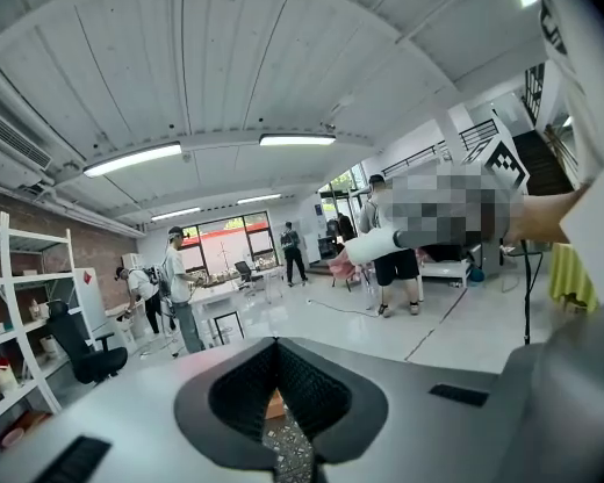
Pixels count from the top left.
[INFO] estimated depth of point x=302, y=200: 5.1 metres.
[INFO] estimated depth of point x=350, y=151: 3.6 metres.
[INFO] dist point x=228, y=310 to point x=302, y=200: 3.9 metres.
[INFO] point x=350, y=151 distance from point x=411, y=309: 3.3 metres.
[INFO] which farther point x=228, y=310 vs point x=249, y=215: Point x=249, y=215.
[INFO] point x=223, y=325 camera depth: 2.6 metres.
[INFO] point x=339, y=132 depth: 2.9 metres.
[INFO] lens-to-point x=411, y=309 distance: 1.8 metres.
